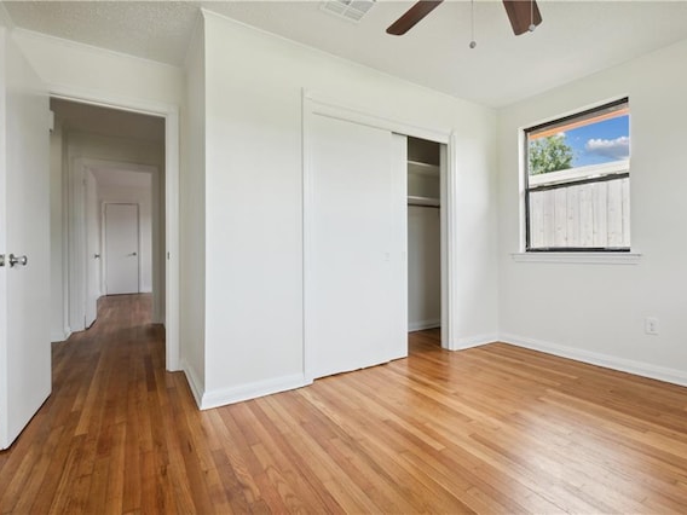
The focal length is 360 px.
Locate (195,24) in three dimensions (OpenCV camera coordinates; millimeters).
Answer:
(-962, -1512, 2298)

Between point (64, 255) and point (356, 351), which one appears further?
point (64, 255)

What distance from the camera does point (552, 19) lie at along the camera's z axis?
2.29 metres

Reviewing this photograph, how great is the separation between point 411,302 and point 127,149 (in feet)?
13.3

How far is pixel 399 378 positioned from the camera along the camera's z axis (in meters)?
2.68

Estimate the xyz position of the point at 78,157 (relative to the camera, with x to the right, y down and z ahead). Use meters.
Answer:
(-3.14, -1.18, 4.18)

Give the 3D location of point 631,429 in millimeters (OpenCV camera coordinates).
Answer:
(1536, 917, 1901)

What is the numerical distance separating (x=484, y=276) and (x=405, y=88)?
6.58 ft

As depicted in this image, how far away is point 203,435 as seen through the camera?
6.01 ft

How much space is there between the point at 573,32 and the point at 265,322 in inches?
113

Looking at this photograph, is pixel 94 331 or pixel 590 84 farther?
pixel 94 331

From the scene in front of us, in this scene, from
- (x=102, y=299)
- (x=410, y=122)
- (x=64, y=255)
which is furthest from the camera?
(x=102, y=299)

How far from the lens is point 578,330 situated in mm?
3157

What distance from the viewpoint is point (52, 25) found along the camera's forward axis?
7.57 feet

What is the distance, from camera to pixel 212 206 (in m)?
2.20

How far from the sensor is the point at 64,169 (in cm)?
400

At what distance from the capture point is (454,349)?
3.43 meters

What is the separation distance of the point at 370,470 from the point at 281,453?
1.42ft

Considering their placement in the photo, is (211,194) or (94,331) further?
(94,331)

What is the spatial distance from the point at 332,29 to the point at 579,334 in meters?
3.19

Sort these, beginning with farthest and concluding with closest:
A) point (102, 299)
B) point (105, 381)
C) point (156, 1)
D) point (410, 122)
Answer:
1. point (102, 299)
2. point (410, 122)
3. point (105, 381)
4. point (156, 1)

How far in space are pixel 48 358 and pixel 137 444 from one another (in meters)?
1.11

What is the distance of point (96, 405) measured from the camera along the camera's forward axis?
219 centimetres
